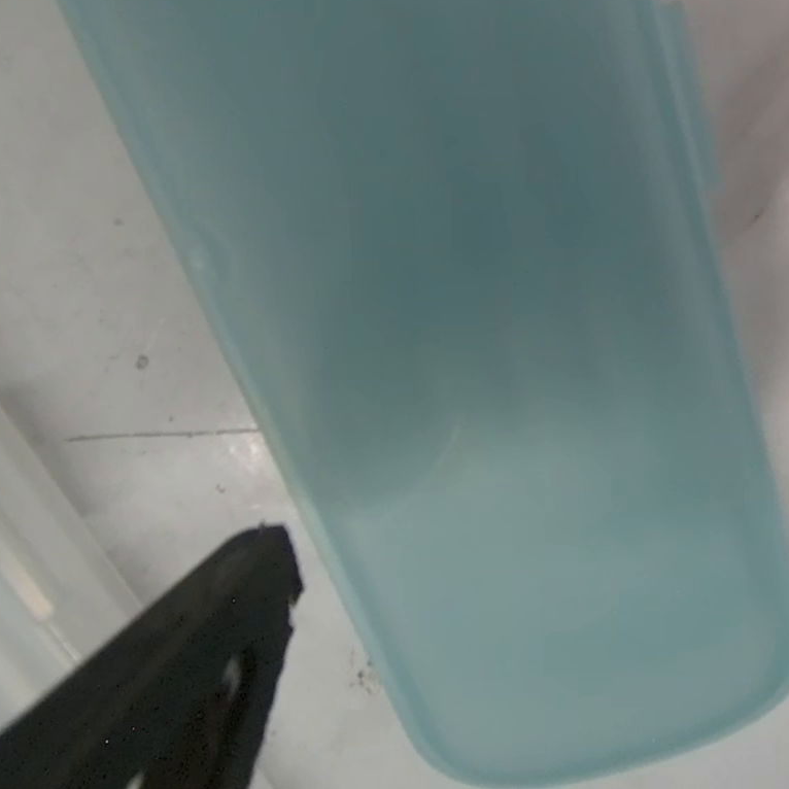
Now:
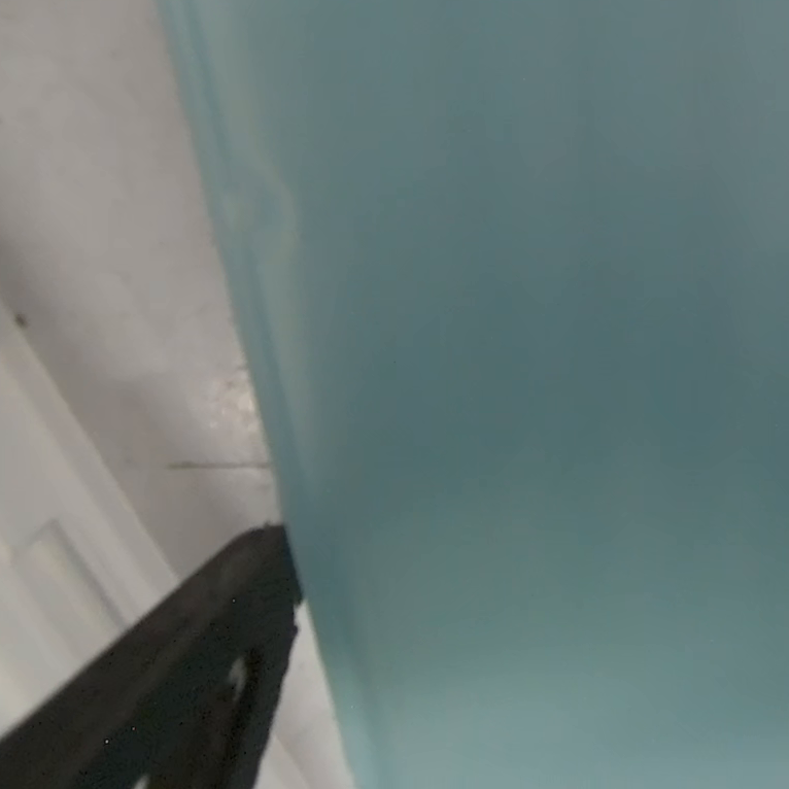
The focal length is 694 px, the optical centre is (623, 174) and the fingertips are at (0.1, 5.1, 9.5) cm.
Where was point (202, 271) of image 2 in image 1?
[74, 284]
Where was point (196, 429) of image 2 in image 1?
[86, 408]
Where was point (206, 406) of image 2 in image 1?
[92, 389]
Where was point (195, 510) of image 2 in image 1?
[92, 473]
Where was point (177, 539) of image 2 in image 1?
[84, 498]
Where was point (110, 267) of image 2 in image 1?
[8, 286]
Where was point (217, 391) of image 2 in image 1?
[99, 377]
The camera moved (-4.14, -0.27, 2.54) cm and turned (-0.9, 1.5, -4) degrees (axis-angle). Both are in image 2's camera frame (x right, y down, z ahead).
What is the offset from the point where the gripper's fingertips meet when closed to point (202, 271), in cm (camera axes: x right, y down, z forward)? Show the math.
Same point in image 1: (74, 284)
Lens distortion: small
With the camera's turn undone = (74, 284) rotated by (0.9, -1.5, 4) degrees = (39, 235)
Parallax in x = 39 − 202 = -163 px
Pixels from centre = 39 − 623 = -584 px
Depth = (focal length × move right − pixels from centre × move ahead) ÷ parallax = (694 × (-4.14) − (-584) × 2.54) ÷ (-163) = (-2873.16 − (-1483.36)) ÷ (-163) = -1389.8 ÷ (-163) = 8.5 cm
Right of the camera = (x − centre x) × depth ÷ focal length = (202 − 623) × 8.5 ÷ 694 = -5.2 cm
Down from the camera = (y − centre y) × depth ÷ focal length = (271 − 174) × 8.5 ÷ 694 = 1.2 cm
Offset = (right, down, depth) − fingertips = (-5.2, 1.2, 8.5) − (0.1, 5.1, 9.5) = (-5.3, -3.9, -1.0) cm
Between the fingers? no
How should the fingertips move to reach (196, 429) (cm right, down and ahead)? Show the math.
Same point in image 1: (86, 408)
Lens distortion: small
With the camera's turn undone = (86, 408) rotated by (0.9, -1.5, 4) degrees = (44, 362)
Parallax in x = 44 − 196 = -152 px
Pixels from centre = 44 − 623 = -579 px
Depth = (focal length × move right − pixels from centre × move ahead) ÷ parallax = (694 × (-4.14) − (-579) × 2.54) ÷ (-152) = (-2873.16 − (-1470.66)) ÷ (-152) = -1402.5 ÷ (-152) = 9.2 cm
Right of the camera ≈ -5.7 cm
Down from the camera ≈ 3.2 cm
Offset = (right, down, depth) − fingertips = (-5.7, 3.2, 9.2) − (0.1, 5.1, 9.5) = (-5.8, -1.9, -0.3) cm
Between the fingers? no
